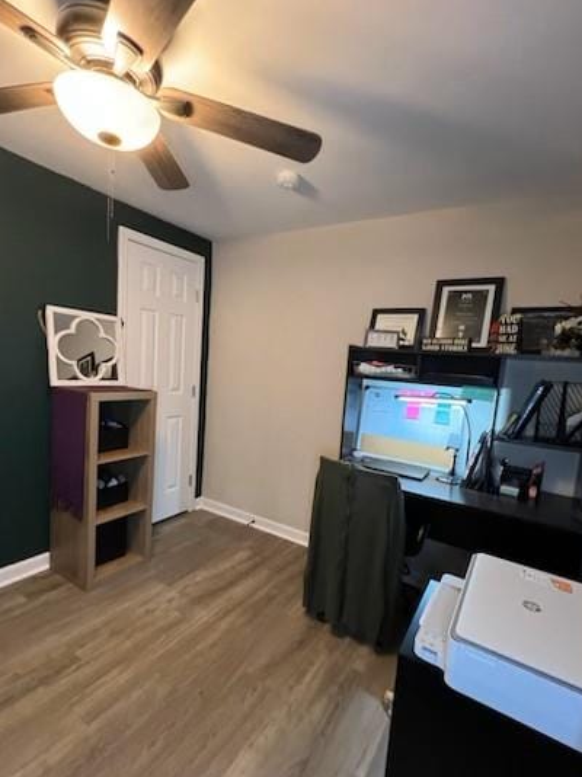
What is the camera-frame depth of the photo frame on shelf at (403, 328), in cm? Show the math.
Edge pixels: (369, 327), (424, 327)
Physical size across the view ≈ 34.6 cm
Size in the image = 424 − 369 = 55 px
Focal length ≈ 390 px
Depth = focal length × physical size ÷ size in the image = 390 × 34.6 ÷ 55 = 245.3 cm
